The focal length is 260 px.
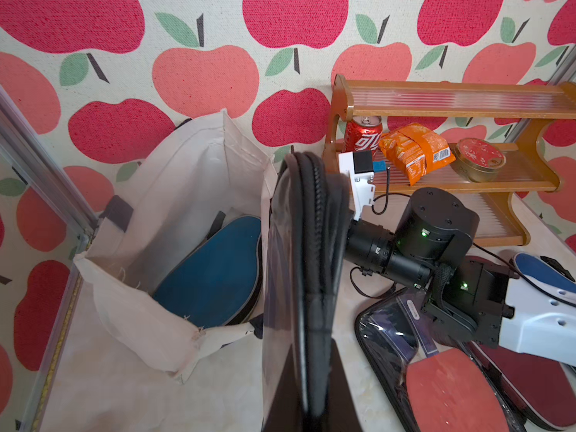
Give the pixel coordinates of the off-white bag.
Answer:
(186,170)

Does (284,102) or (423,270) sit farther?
(284,102)

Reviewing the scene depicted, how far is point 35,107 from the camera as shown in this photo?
1.512 feet

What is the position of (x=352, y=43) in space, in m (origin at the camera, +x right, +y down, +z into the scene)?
(0.127, -0.315, 0.486)

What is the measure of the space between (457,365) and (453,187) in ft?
0.99

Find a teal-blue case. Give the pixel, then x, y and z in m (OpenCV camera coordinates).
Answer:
(214, 275), at (-0.135, 0.103, 0.503)

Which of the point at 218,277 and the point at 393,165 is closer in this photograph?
the point at 218,277

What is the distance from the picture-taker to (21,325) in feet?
1.53

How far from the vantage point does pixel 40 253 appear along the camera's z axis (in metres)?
0.53

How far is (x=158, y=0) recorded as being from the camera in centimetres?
39.1

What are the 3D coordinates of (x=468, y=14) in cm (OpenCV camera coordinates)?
(36.7, -38.3, 48.8)

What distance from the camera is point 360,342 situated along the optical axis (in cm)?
46.4

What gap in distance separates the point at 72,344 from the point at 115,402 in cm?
12.8

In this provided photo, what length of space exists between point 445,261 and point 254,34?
44.6cm

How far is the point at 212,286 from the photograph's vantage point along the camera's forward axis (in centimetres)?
48.8

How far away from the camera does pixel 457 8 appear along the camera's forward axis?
478 mm

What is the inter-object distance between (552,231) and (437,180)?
498 millimetres

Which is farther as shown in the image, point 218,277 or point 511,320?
point 218,277

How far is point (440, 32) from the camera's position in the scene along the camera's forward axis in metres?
0.50
